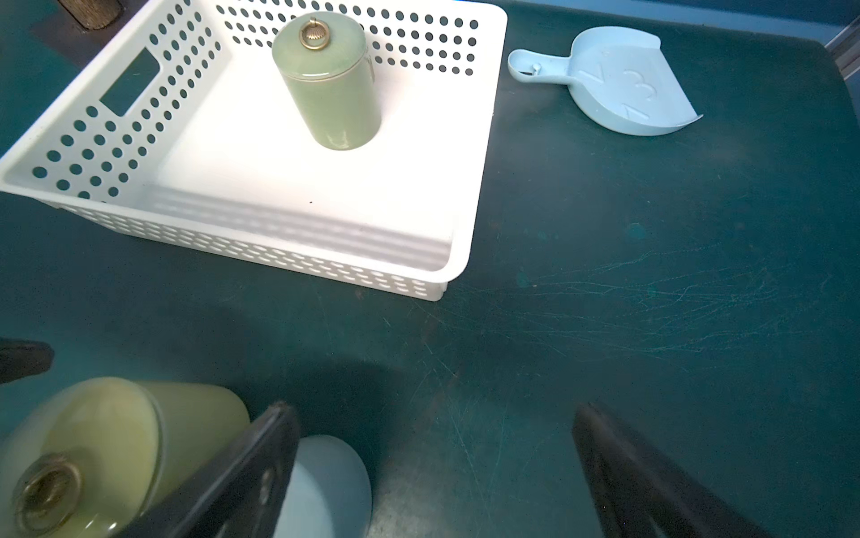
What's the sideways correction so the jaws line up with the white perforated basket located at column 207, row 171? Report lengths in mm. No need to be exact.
Around 237 millimeters to the left.
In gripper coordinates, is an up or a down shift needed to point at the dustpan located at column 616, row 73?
The gripper should go up.
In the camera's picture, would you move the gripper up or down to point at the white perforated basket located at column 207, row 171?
Nudge it up.
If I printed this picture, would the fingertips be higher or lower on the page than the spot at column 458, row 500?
In the picture, the fingertips appear higher than the spot at column 458, row 500.
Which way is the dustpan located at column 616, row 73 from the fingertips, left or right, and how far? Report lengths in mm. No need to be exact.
Should be 213 millimeters to the right.
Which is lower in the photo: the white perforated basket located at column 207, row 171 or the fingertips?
The fingertips are lower in the photo.
